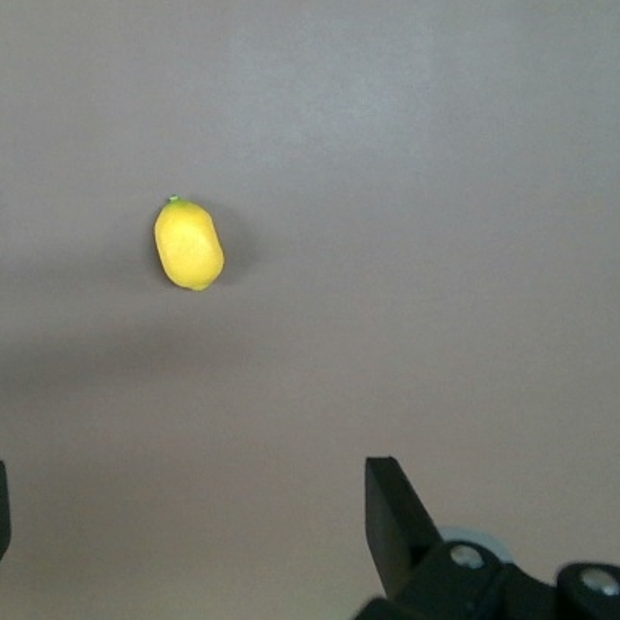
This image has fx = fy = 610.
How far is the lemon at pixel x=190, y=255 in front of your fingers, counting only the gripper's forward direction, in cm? 39.9 cm
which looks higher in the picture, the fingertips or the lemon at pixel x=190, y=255 the lemon at pixel x=190, y=255
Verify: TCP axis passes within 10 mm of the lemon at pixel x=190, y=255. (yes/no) no
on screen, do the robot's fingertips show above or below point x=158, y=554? above
